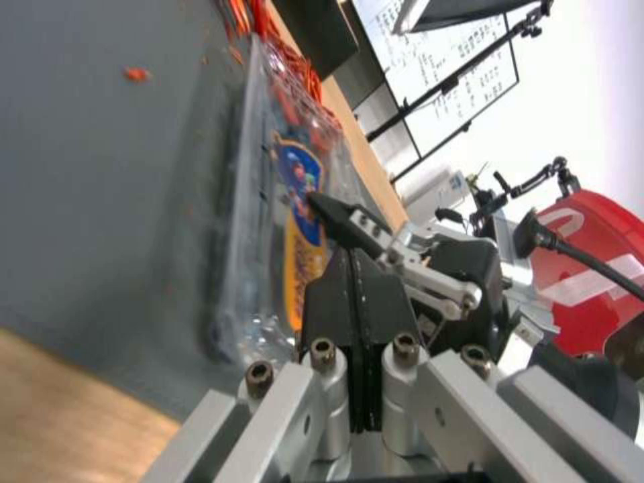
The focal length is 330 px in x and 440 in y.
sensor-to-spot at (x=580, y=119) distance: 267 centimetres
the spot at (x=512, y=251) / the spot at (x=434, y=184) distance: 311 centimetres
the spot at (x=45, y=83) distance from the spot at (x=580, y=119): 347 centimetres
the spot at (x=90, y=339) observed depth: 10 centimetres
